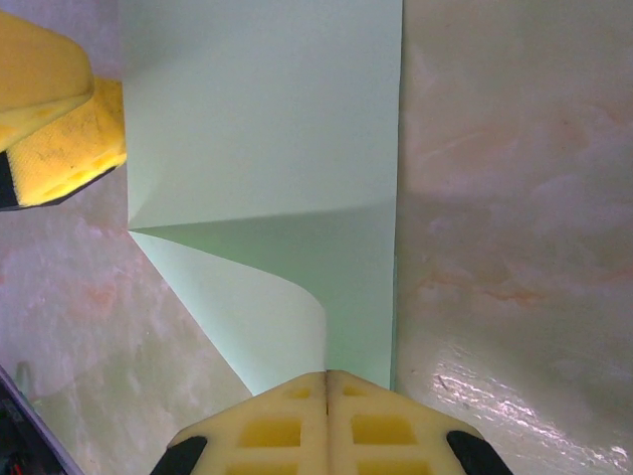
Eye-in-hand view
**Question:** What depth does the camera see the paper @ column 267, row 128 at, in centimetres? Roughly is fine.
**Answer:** Approximately 14 centimetres.

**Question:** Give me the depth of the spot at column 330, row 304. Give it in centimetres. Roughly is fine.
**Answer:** Approximately 13 centimetres.

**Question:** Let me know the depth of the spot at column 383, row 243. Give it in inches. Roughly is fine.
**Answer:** Approximately 5 inches.

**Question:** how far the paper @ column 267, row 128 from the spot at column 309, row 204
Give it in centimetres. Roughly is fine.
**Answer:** Approximately 3 centimetres.

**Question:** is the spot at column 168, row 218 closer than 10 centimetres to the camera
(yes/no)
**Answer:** No.

